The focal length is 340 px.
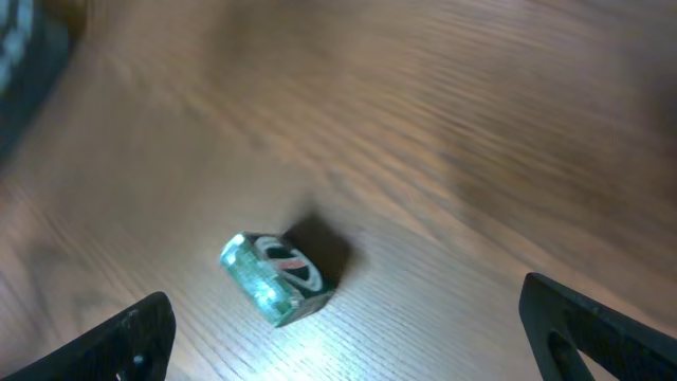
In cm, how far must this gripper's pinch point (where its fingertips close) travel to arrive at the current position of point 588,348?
5.8

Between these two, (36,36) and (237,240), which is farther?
(36,36)

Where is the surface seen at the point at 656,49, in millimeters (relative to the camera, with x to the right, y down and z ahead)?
(213, -93, 226)

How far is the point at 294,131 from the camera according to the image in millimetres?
297

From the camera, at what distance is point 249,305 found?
279 mm

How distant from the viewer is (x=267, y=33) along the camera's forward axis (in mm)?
325

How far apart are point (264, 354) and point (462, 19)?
30.6cm

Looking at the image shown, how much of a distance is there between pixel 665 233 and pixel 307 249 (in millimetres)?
233

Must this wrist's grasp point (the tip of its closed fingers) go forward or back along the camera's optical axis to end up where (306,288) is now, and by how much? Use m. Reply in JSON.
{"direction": "forward", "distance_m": 0.129}

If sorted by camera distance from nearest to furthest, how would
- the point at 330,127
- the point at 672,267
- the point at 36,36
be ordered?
the point at 672,267, the point at 330,127, the point at 36,36

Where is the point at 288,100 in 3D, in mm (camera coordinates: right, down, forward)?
(-42, -79, 304)

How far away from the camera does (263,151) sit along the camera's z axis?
30.2 cm

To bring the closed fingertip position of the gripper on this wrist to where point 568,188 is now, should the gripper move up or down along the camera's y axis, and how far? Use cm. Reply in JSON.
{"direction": "up", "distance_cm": 3.5}

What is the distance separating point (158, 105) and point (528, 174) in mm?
344

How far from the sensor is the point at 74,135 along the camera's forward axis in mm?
380

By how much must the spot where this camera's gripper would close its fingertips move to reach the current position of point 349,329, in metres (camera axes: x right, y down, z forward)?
(0.011, 0.069, 0.157)

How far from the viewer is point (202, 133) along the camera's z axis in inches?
12.84

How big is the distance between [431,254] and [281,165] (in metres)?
0.141

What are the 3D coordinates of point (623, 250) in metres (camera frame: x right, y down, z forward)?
(0.179, 0.038, 0.211)

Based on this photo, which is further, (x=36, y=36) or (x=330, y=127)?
(x=36, y=36)

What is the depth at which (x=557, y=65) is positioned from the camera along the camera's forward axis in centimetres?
24.2

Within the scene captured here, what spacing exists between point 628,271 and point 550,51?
156 millimetres

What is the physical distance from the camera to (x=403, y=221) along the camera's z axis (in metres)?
0.254

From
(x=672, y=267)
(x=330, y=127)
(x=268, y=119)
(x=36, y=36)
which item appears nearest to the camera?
(x=672, y=267)

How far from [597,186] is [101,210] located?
0.430 metres

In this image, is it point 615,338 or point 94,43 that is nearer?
point 615,338

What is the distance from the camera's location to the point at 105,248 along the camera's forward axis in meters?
0.337
